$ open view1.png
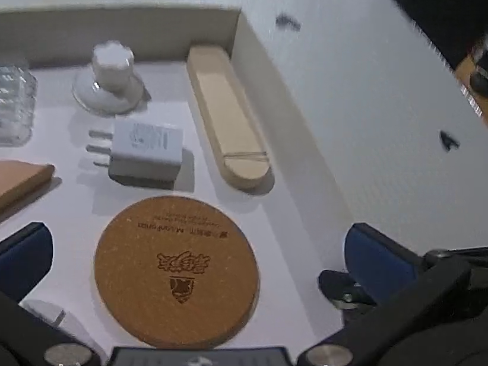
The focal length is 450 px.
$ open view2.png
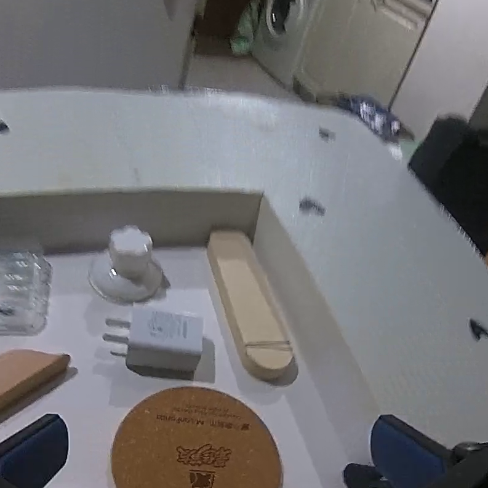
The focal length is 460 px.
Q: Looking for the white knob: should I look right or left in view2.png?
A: left
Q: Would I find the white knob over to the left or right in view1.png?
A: left
